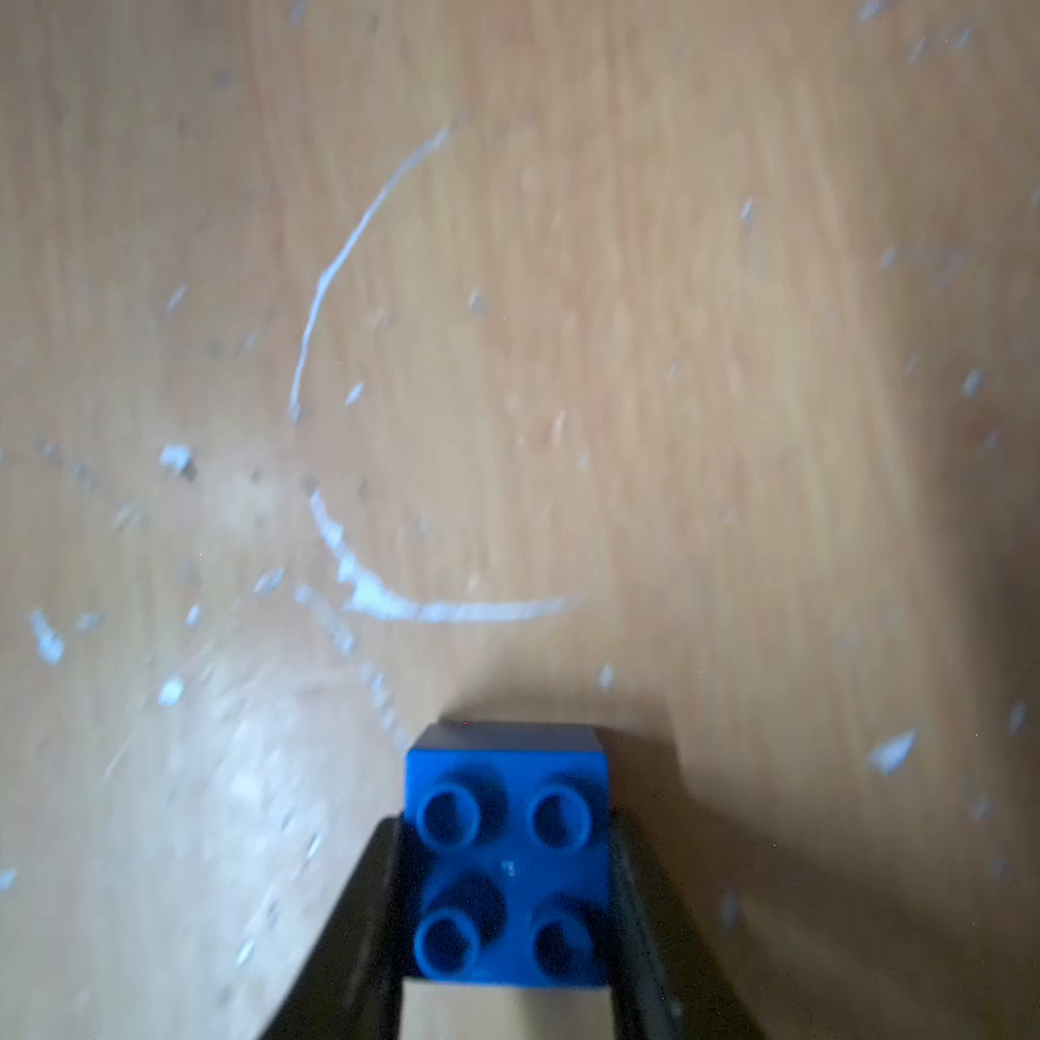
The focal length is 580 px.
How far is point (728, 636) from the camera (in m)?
0.10
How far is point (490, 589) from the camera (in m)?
0.11
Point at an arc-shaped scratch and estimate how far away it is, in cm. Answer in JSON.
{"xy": [421, 153], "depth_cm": 12.1}
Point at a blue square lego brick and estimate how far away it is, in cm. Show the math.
Position in the image: (508, 785)
Endpoints: (407, 854), (608, 854)
Apparent span = 608 - 407 = 201 px
Actual span: about 3.0 cm
Distance = focal length * actual span / apparent span = 580 * 3.0 / 201 = 8.7 cm
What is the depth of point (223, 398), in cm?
12.2
